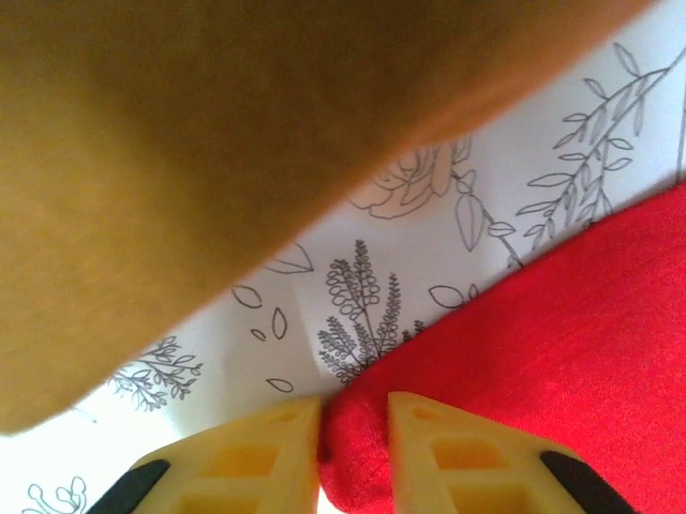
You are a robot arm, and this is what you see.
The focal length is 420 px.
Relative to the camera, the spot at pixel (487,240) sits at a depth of 8.9 centimetres.
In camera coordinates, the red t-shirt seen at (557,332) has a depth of 9.6 centimetres.
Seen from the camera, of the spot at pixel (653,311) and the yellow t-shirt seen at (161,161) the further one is the spot at pixel (653,311).
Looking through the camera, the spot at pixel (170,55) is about 6.7 centimetres away.
